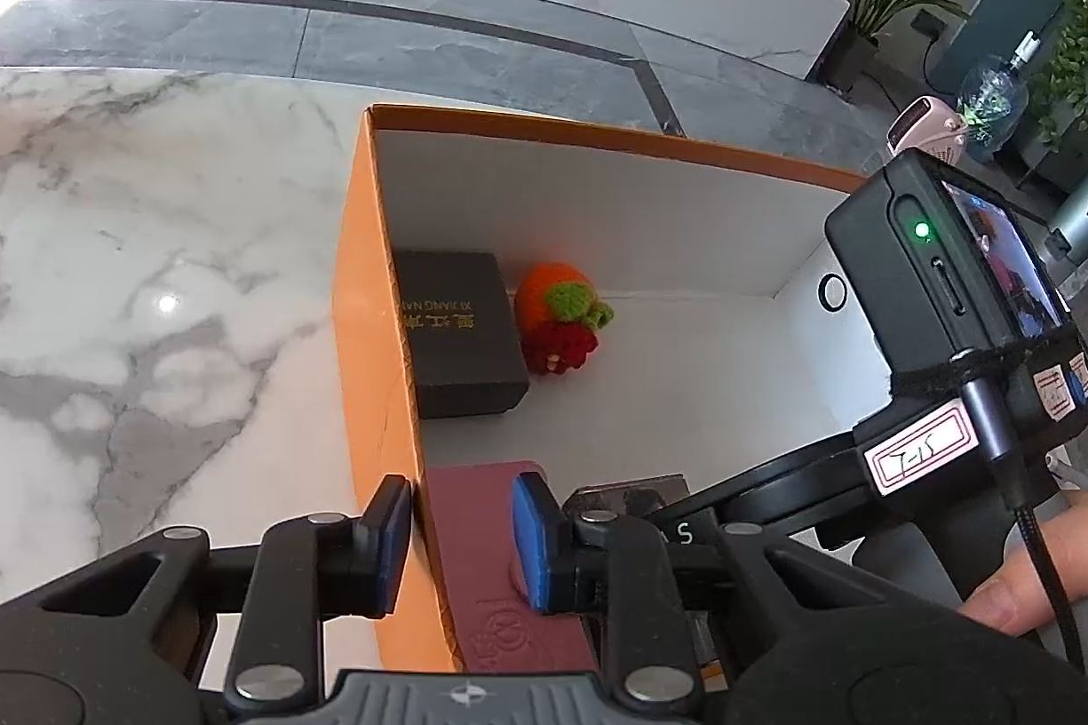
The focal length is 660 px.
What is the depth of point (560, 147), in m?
0.248
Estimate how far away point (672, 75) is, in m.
1.330
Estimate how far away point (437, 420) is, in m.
0.272
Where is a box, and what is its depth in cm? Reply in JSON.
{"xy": [466, 361], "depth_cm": 25.7}
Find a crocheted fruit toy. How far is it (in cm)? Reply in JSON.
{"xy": [560, 309], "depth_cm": 27.6}
